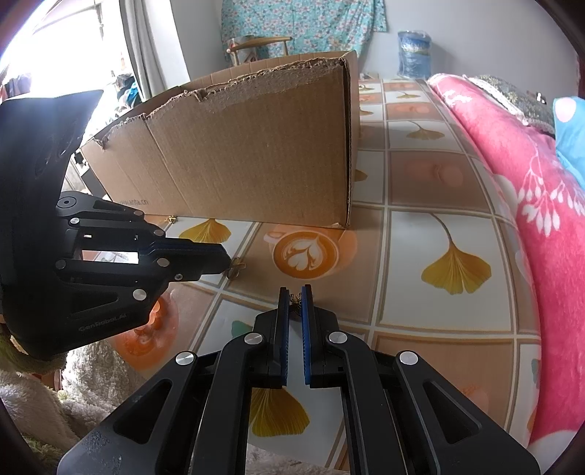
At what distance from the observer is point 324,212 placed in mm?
150

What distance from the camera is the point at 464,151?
0.192 meters

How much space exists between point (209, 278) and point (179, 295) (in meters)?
0.026

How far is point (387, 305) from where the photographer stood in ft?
0.381

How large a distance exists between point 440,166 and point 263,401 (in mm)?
241

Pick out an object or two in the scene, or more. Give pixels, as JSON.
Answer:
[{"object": "gold charm", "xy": [295, 300]}]

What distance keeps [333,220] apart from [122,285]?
5.31 inches

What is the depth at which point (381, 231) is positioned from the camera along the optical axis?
15.2 centimetres

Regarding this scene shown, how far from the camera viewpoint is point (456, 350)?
0.286 feet

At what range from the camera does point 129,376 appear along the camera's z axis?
0.098 meters

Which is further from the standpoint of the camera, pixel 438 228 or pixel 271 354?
pixel 438 228

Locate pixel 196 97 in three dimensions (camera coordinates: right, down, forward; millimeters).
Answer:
(-58, -81, 99)

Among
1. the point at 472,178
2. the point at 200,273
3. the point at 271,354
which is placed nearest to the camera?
the point at 271,354

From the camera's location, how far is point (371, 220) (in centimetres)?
16.1

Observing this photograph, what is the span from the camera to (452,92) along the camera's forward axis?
35.0 centimetres

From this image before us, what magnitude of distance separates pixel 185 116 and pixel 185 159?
36 mm

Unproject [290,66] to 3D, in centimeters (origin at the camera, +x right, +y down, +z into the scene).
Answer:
(-0.4, -8.0, 8.0)
